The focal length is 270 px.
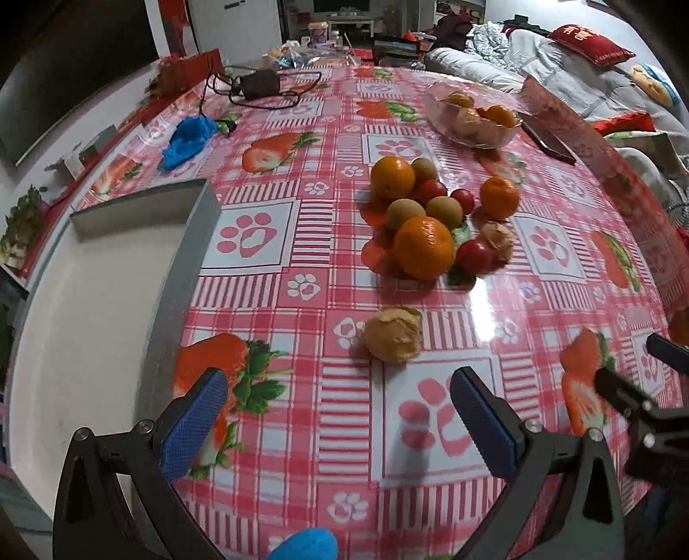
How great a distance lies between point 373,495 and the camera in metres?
0.10

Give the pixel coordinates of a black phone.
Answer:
(549, 140)

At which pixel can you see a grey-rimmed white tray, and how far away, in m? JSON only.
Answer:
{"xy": [194, 224], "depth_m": 0.151}

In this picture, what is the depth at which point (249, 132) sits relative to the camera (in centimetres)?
27.6

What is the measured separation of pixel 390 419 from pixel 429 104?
31.6 centimetres

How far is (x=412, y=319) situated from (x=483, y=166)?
0.22m

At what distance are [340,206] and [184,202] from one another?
0.421 ft

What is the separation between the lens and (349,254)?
172 millimetres

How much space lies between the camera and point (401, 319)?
4.65 inches

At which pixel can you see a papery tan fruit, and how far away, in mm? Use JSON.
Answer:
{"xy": [393, 334], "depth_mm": 119}

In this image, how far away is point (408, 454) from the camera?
0.363ft

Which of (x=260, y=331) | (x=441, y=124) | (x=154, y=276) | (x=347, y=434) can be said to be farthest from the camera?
(x=441, y=124)

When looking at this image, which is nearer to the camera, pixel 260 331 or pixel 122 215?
pixel 260 331

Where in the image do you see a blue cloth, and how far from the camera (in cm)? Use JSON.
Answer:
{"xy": [187, 138], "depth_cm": 26.9}

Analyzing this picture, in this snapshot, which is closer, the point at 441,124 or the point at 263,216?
the point at 263,216

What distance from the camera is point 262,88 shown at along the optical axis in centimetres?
34.1

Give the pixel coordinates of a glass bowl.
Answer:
(474, 119)

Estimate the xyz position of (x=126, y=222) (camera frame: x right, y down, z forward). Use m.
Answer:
(-0.207, -0.070, 0.192)

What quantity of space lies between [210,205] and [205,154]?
15.0cm

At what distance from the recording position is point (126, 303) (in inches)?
6.14

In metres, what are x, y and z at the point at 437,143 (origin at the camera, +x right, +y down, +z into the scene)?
(0.112, -0.169, 0.248)

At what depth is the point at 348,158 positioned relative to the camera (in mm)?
230
